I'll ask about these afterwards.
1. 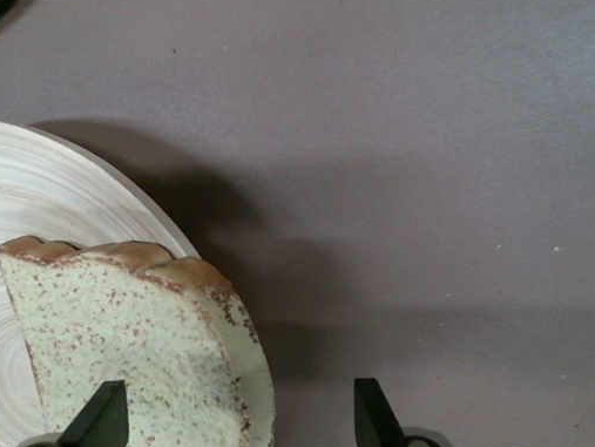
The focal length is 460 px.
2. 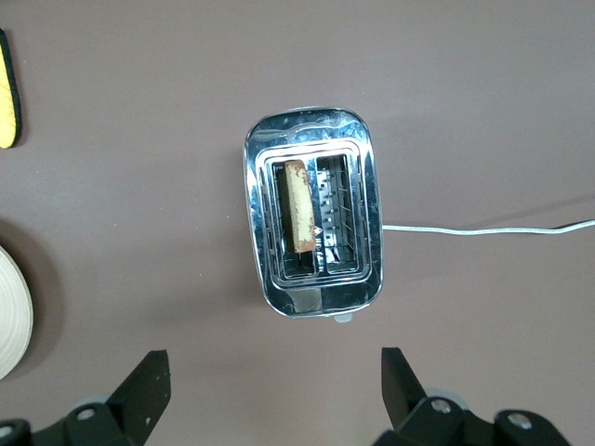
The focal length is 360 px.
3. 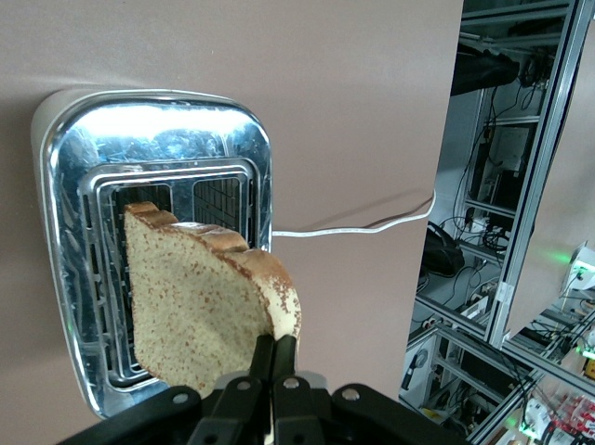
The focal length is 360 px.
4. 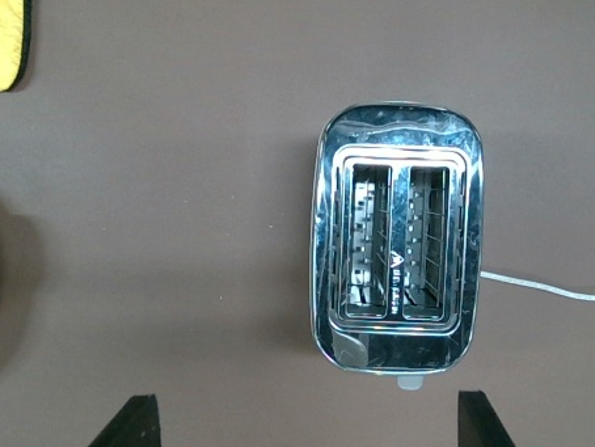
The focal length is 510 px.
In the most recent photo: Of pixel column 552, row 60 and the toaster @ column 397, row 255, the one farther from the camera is pixel column 552, row 60.
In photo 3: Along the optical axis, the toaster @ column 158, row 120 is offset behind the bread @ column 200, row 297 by 1.5 inches.
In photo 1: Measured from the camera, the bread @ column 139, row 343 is 6.5 inches away.
